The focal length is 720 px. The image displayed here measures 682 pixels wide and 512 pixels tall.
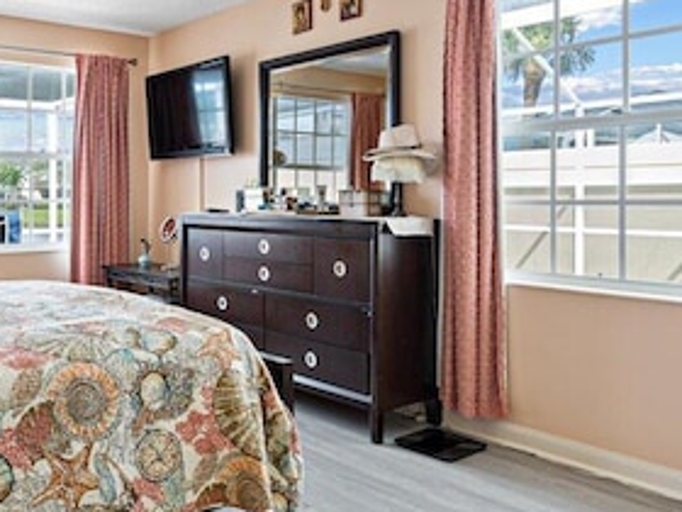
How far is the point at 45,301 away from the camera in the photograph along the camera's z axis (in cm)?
253

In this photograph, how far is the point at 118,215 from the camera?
17.6ft

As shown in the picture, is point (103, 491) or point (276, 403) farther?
point (276, 403)

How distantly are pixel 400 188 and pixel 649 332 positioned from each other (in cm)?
134

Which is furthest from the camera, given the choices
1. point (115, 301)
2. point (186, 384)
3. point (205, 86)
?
point (205, 86)

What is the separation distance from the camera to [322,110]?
173 inches

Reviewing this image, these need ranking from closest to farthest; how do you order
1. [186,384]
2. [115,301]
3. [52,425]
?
[52,425], [186,384], [115,301]

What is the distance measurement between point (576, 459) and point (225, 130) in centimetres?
286

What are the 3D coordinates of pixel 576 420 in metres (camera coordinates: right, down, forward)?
(0.98, 0.72, 3.53)

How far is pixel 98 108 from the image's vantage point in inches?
204

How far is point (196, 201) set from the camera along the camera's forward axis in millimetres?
5348

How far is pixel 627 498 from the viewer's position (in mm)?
3194

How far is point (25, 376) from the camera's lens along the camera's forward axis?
1.75 meters

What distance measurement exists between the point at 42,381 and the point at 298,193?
2854 mm

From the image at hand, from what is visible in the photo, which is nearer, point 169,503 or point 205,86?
point 169,503

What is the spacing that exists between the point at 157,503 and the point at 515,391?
2.13 metres

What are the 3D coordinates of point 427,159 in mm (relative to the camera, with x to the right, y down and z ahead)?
(401, -493, 3840)

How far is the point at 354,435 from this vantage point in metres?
3.77

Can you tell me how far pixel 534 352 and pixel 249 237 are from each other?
1.59m

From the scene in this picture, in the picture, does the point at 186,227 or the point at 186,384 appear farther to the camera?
the point at 186,227

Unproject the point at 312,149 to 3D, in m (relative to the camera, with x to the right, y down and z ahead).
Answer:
(-0.20, -0.65, 4.47)

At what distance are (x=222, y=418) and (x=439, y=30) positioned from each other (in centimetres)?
249

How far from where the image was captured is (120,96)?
532 cm
